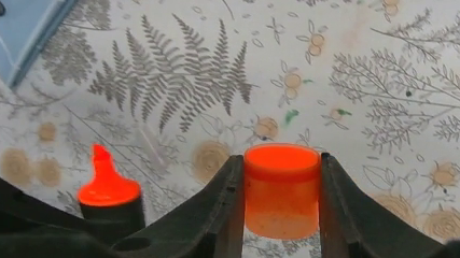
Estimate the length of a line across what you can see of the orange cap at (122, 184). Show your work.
True size ≈ 2.0 cm
Edges: (94, 175), (139, 190)
Size in pixels = √((139 - 94)² + (190 - 175)²) = 47 px
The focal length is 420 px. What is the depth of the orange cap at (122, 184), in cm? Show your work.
Depth = focal length × true size / size in pixels = 420 × 2.0 / 47 = 17.9 cm
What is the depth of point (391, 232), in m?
0.081
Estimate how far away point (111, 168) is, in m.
0.181
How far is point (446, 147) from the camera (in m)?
0.304
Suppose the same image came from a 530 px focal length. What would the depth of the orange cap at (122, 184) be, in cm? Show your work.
Depth = focal length × true size / size in pixels = 530 × 2.0 / 47 = 22.6 cm
